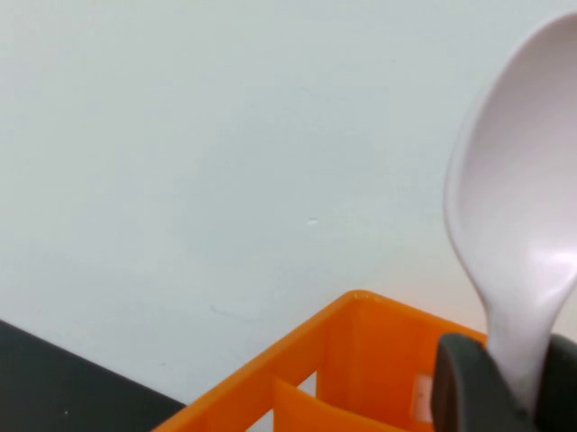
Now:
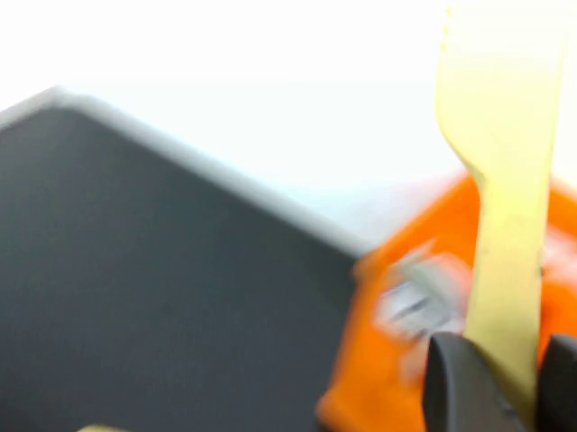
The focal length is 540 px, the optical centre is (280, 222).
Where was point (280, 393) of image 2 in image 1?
out of view
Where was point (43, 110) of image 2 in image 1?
out of view
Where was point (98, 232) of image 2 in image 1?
out of view
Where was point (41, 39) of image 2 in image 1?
out of view
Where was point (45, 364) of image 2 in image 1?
out of view
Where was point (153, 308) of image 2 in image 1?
out of view
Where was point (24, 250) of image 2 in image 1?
out of view
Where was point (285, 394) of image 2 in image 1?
out of view
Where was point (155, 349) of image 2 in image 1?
out of view
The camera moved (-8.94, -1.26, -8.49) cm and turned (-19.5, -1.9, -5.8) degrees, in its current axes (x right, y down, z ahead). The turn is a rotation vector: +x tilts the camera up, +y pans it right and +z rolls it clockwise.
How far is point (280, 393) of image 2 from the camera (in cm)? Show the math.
Match in image 1: out of view, so can't triangulate
Depth ≈ 33.5 cm
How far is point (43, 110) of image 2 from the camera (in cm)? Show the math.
Match in image 1: out of view, so can't triangulate
Depth ≈ 56.1 cm
